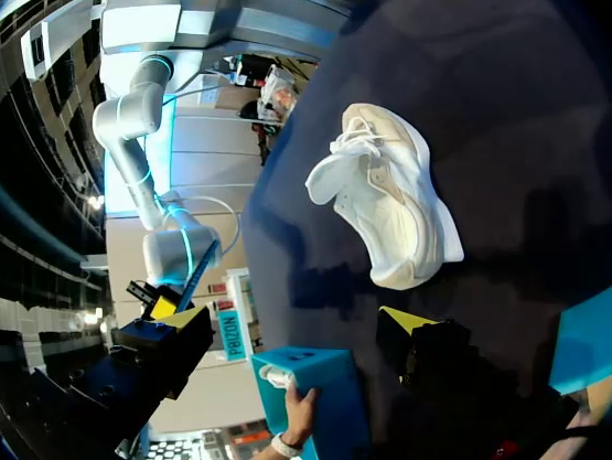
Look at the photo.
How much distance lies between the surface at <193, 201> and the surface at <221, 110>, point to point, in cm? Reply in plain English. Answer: About 146.0 cm.
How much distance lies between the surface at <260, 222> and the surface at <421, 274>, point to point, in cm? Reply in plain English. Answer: About 74.6 cm.
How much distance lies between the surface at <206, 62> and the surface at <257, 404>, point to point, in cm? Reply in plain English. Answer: About 296.3 cm.
